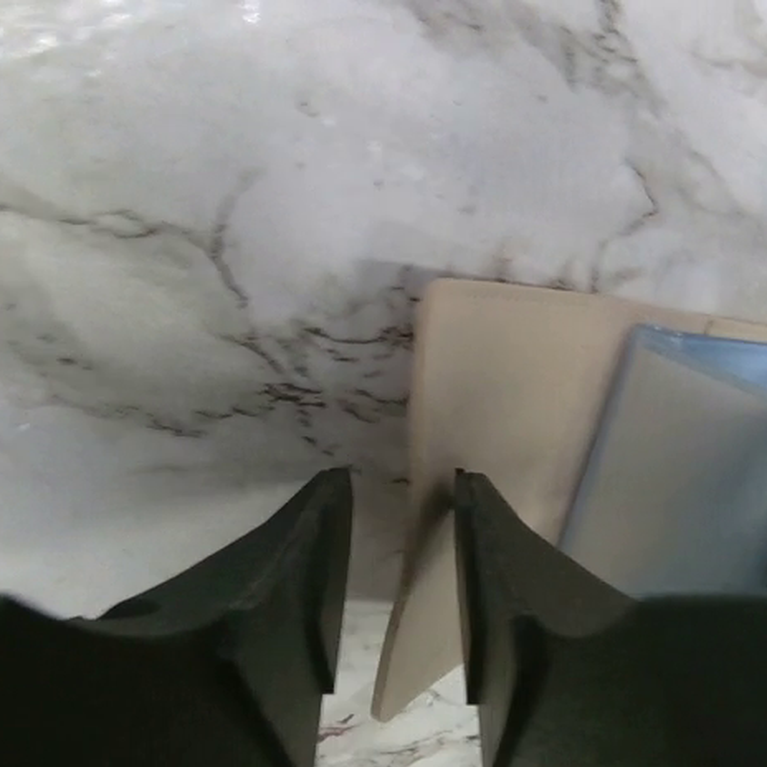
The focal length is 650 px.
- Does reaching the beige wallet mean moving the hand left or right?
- Right
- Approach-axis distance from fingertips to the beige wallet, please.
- 2.9 centimeters
